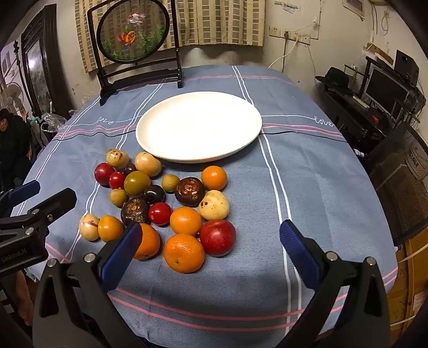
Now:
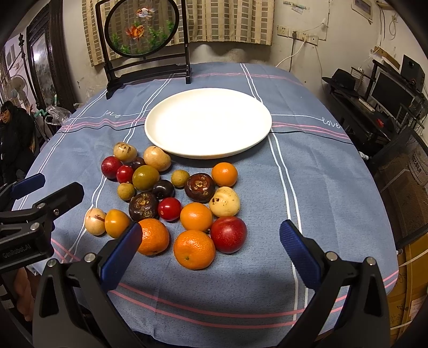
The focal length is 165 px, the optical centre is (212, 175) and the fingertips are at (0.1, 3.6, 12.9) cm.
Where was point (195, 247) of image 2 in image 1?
[184, 250]
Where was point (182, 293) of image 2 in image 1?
[173, 296]
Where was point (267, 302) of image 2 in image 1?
[259, 305]
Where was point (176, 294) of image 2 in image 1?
[167, 297]
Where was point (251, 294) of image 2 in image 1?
[242, 297]
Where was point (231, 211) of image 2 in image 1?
[220, 214]
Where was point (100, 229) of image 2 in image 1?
[94, 234]
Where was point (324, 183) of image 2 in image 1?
[316, 183]
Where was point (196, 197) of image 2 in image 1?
[186, 201]
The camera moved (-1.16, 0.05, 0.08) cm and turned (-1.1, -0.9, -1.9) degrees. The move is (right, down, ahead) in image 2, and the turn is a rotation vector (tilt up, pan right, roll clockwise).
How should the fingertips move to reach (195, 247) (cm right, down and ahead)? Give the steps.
Match in image 1: (184, 250)
Lens distortion: too large to triangulate
Depth by eye ≈ 14.9 cm
Right of the camera ≈ -1.6 cm
Down from the camera ≈ 7.1 cm
Offset = (right, down, depth) - fingertips = (-1.6, 7.1, 14.9) - (0.1, 3.6, 12.9) = (-1.7, 3.5, 2.0) cm
Would closing now pinch that exact spot? no
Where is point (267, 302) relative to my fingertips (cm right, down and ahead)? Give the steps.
Match in image 1: (259, 305)
Lens distortion: too large to triangulate
Depth by eye ≈ 13.0 cm
Right of the camera ≈ 5.9 cm
Down from the camera ≈ 13.7 cm
Offset = (right, down, depth) - fingertips = (5.9, 13.7, 13.0) - (0.1, 3.6, 12.9) = (5.8, 10.1, 0.1) cm
Would closing now pinch that exact spot? no
